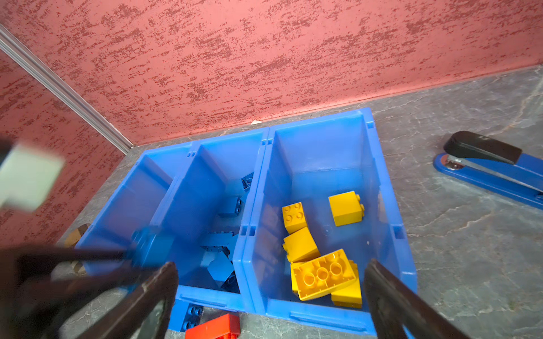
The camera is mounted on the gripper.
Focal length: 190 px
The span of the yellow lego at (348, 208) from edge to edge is 44 millimeters.
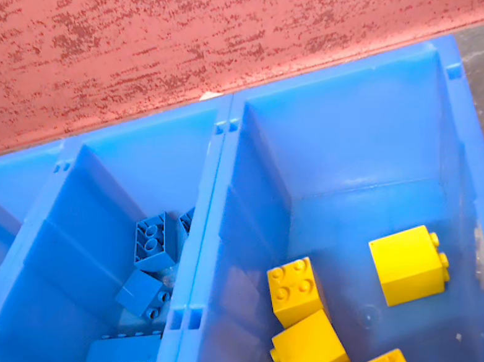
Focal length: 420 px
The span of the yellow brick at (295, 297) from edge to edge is 32 millimeters.
